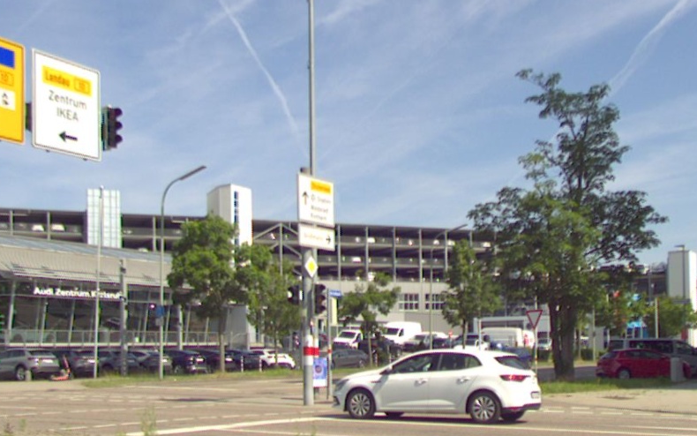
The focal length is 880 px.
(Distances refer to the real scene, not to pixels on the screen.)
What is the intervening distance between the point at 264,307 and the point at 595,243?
26.1m

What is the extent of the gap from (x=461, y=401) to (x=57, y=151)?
9123 mm

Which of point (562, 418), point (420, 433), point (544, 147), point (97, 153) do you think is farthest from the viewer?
point (544, 147)

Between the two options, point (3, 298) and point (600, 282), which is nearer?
point (600, 282)

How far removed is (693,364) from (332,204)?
2418cm

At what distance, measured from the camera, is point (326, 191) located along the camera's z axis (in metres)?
24.8

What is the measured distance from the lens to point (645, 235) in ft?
106

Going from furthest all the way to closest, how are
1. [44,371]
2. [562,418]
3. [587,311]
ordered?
1. [44,371]
2. [587,311]
3. [562,418]

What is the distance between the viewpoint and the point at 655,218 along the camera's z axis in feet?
116

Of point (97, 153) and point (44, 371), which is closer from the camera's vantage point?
point (97, 153)

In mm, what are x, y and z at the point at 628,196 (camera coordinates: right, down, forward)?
(10511, -739, 33456)

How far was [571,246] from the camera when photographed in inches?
1228

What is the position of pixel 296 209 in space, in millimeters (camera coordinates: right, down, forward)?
(-1358, -196, 23171)

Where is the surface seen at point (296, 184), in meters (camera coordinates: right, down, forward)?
(-1.37, -0.80, 23.27)

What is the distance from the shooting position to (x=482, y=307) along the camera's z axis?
61250 mm

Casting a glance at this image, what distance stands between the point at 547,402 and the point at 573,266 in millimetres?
16043

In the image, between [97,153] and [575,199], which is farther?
[575,199]

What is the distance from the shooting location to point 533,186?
32.5m

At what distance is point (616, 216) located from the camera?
33.6 m

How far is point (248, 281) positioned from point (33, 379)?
1123 cm

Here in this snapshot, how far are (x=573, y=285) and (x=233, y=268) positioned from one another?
62.1 feet

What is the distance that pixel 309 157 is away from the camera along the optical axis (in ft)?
89.9

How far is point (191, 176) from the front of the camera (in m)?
40.0
